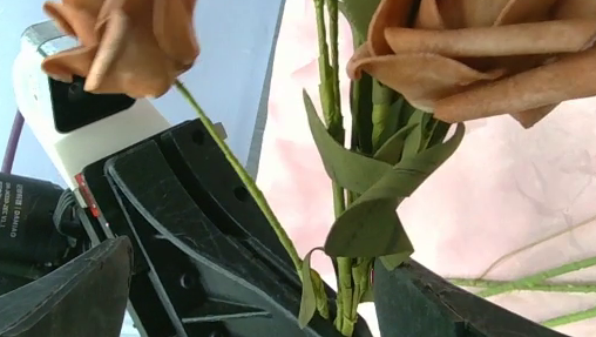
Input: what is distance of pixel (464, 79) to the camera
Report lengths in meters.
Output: 0.087 m
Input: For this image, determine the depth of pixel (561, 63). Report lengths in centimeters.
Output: 8.3 cm
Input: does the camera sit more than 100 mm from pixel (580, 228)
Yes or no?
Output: Yes
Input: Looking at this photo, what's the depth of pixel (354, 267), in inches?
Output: 6.1 in
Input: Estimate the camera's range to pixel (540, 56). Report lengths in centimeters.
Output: 8.5 cm
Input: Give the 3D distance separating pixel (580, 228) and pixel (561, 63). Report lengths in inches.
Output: 11.1 in
